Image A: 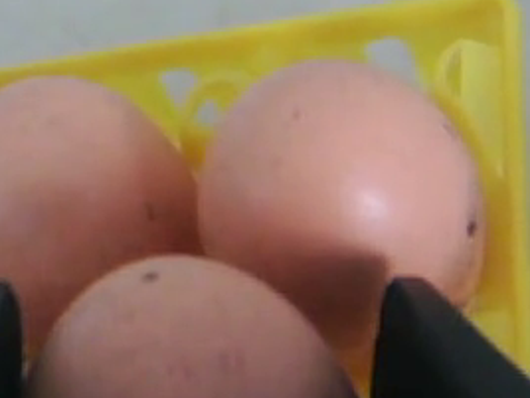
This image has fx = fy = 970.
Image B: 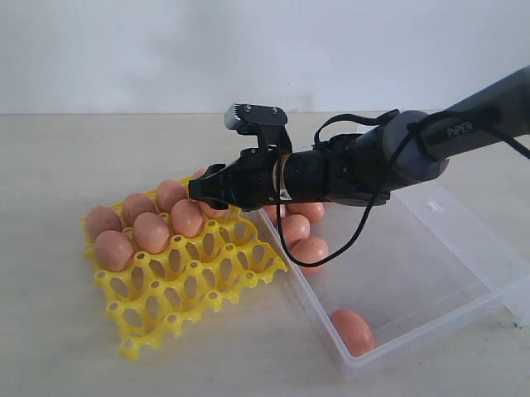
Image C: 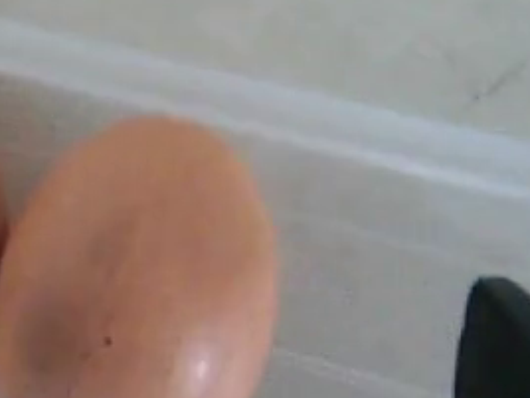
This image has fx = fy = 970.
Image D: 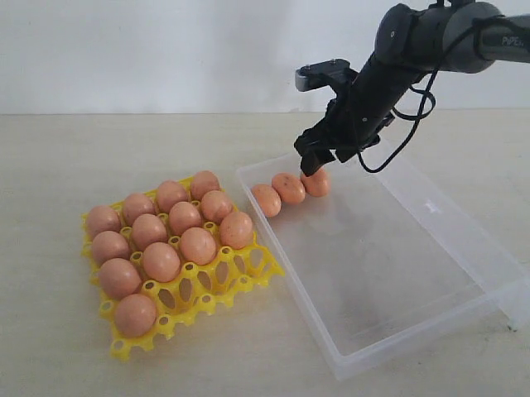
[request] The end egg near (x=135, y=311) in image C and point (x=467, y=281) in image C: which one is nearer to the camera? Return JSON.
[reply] {"estimate": "end egg near (x=135, y=311) in image C"}
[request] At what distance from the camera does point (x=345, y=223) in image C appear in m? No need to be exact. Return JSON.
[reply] {"estimate_m": 0.18}
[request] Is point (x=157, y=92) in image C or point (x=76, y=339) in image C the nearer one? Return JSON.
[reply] {"estimate": "point (x=76, y=339) in image C"}
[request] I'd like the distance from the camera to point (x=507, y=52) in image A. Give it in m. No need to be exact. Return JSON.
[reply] {"estimate_m": 0.17}
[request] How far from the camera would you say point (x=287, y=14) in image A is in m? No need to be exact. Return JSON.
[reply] {"estimate_m": 0.24}
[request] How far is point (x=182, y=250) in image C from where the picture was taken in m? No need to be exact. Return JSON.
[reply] {"estimate_m": 0.13}
